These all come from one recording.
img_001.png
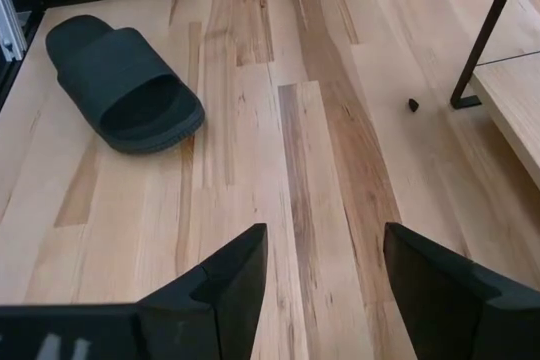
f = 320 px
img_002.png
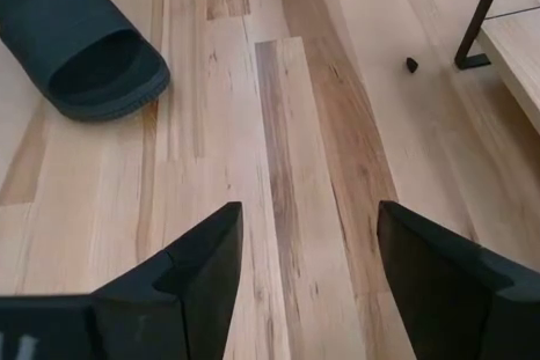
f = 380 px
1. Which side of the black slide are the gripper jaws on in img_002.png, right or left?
right
